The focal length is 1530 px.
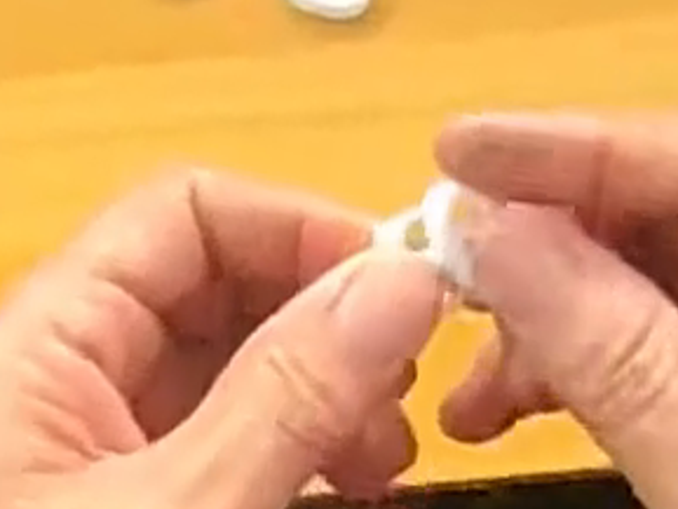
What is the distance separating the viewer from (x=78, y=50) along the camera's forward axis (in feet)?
1.30

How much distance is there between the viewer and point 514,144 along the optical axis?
24.8 cm

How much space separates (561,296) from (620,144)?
0.086 feet

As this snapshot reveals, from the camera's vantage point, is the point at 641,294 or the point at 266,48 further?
the point at 266,48

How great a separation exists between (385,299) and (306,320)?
14 mm

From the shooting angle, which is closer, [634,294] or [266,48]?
[634,294]

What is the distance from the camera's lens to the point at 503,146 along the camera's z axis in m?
0.25

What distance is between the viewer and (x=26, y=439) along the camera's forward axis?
23.6cm

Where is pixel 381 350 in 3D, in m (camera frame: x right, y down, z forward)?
(0.007, 0.016, 0.251)

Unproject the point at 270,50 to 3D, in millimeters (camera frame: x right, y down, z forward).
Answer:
(-18, -54, 403)

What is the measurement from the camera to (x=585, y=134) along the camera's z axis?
0.24 m

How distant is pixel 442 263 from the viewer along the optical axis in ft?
0.85

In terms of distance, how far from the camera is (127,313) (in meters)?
0.25

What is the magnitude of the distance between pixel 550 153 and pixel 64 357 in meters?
0.08

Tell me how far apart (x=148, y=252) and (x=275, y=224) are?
22 mm

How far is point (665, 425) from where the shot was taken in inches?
9.36

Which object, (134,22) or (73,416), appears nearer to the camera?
(73,416)

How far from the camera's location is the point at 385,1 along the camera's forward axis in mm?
407

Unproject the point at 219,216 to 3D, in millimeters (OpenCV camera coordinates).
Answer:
(-20, -6, 256)

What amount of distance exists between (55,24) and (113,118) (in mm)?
30
